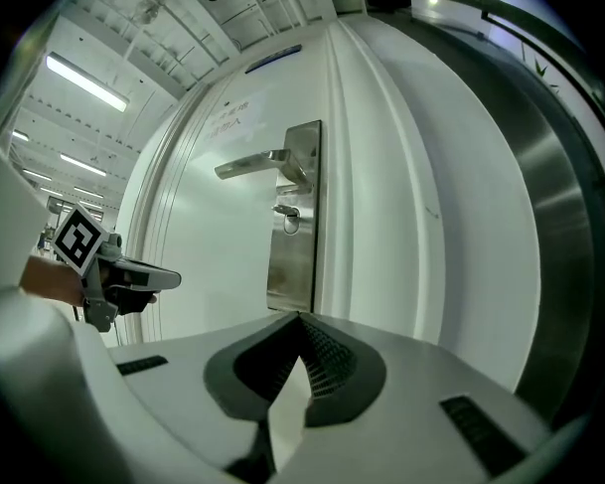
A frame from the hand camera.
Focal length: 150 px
From the camera, how far is the surface at column 276, row 127?
Answer: Roughly 291 millimeters from the viewpoint.
How far from the camera would you say the key at column 288, row 211 is?
Answer: Around 220 millimeters.
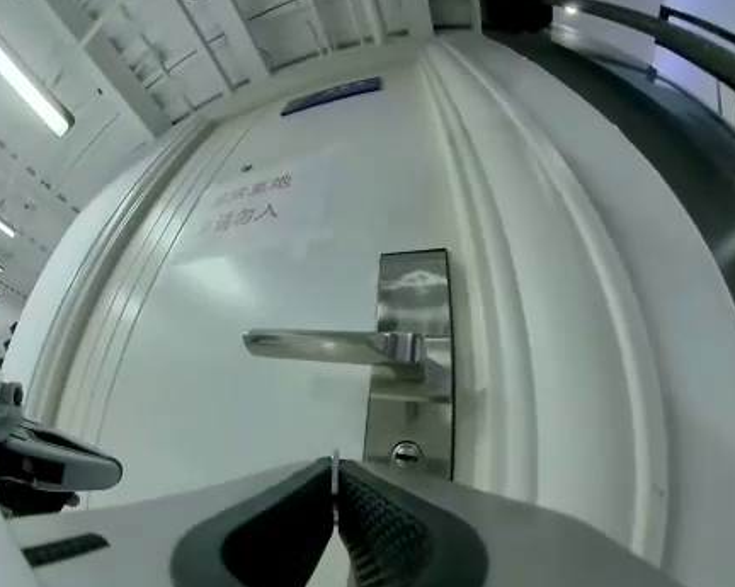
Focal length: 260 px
From the camera, how far is the handle at column 330, row 346?
Answer: Roughly 171 millimeters from the viewpoint.
How far from the camera would you say the lock cylinder at column 405, row 455 is?
Answer: Around 172 millimeters.
